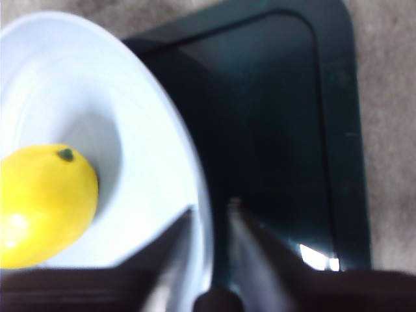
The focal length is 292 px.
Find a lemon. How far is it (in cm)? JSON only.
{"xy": [38, 201], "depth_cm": 13.1}
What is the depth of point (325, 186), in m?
0.12
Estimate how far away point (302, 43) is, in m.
0.11
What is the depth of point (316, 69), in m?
0.11
